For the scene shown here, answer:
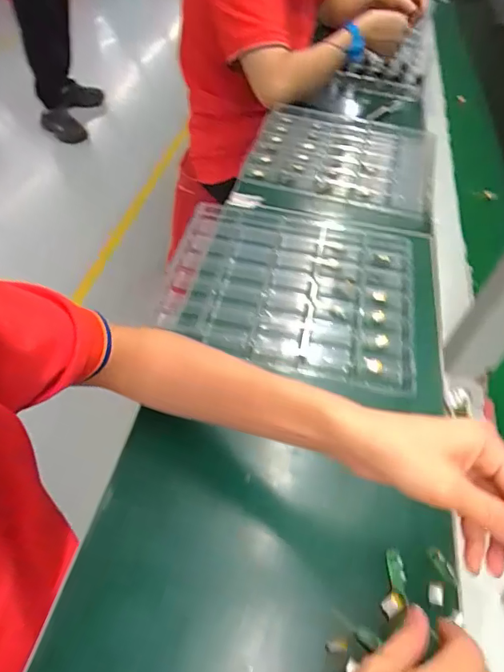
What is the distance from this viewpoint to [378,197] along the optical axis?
2.212ft

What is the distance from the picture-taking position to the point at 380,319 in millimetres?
529

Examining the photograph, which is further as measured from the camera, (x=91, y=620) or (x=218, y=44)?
(x=218, y=44)

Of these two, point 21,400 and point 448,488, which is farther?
point 21,400

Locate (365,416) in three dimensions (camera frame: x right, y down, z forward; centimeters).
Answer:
(7.4, 5.2, 29.4)

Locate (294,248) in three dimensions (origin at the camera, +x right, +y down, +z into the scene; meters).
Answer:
(0.056, -0.114, 0.595)

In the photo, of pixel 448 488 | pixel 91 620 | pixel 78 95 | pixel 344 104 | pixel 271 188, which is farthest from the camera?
pixel 78 95

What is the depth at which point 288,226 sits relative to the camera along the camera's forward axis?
60.9 cm

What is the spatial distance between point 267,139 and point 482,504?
0.675 meters

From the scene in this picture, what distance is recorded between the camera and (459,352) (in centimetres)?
47.5

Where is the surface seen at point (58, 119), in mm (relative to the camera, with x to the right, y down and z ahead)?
(-827, -922, 1931)

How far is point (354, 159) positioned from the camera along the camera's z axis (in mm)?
724

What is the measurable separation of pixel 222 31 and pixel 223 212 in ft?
1.520

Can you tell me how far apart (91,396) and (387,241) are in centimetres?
43.0

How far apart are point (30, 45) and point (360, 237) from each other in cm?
207.1

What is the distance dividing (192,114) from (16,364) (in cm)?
89.0

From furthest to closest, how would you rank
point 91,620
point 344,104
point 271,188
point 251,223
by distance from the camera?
point 344,104 → point 271,188 → point 251,223 → point 91,620

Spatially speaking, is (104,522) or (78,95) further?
(78,95)

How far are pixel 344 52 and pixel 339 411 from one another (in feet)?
2.748

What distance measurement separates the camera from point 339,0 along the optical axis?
101.4 centimetres

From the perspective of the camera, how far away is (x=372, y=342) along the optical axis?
0.508 m

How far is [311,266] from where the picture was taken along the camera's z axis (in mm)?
578

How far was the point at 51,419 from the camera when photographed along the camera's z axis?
0.379 m
